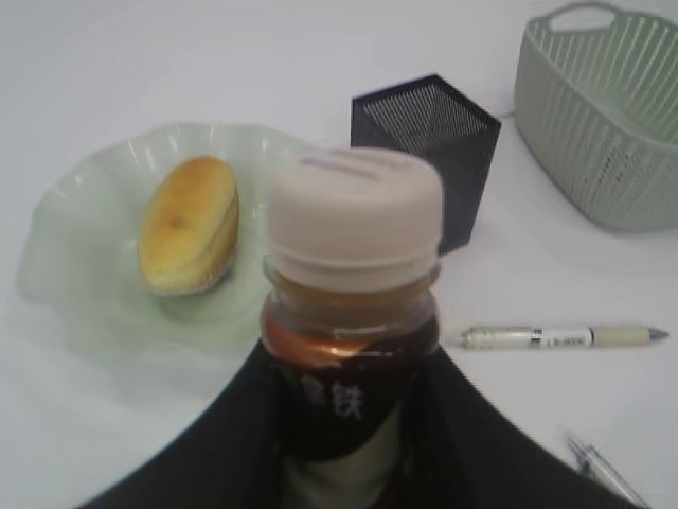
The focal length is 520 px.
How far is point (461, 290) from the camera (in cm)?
37.8
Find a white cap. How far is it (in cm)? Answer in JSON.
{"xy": [356, 212], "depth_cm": 7.9}
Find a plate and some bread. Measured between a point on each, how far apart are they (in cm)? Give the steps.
Plate: pixel (78, 269), depth ≈ 34.4 cm
Bread: pixel (189, 223), depth ≈ 32.7 cm
Gap in the image plane ≈ 8.2 cm
Depth gap = 34.4 − 32.7 = 1.7 cm
Total distance = √(gap in the image plane² + depth gap²) = √(8.2² + 1.7²) = 8.4 cm
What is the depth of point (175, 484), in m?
0.066
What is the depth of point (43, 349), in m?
0.338
